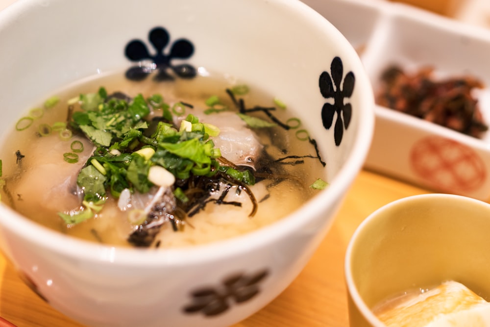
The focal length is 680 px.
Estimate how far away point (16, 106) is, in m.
0.20
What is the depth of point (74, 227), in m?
0.18
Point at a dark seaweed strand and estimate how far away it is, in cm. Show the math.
Location: (256, 109)
Opposite edges: (226, 92), (290, 127)
Size in the image = √((290 − 226)² + (127 − 92)²) = 73 px
Real size ≈ 2.4 cm
Distance from the camera = focal length × real size ÷ size in the image = 680 × 2.4 ÷ 73 = 22.4 cm
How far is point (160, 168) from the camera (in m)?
0.18
